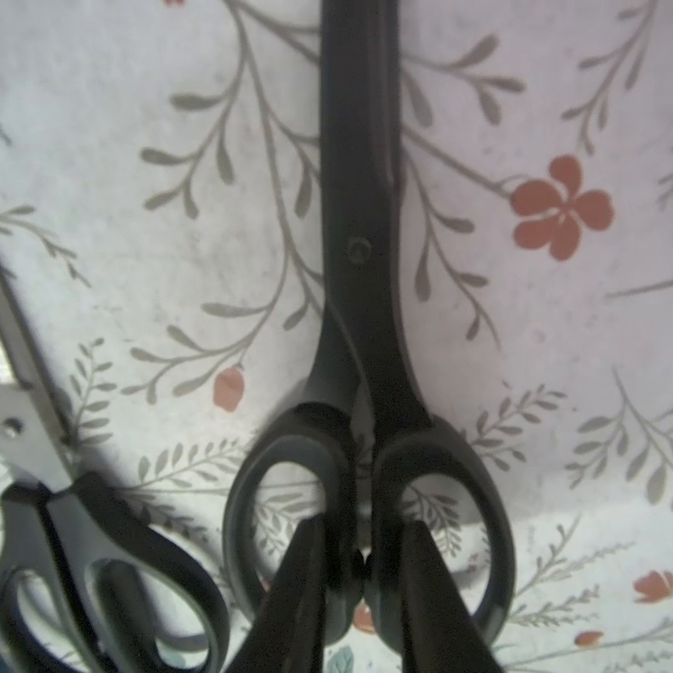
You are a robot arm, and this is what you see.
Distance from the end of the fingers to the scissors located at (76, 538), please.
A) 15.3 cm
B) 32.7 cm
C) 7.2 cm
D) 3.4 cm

C) 7.2 cm

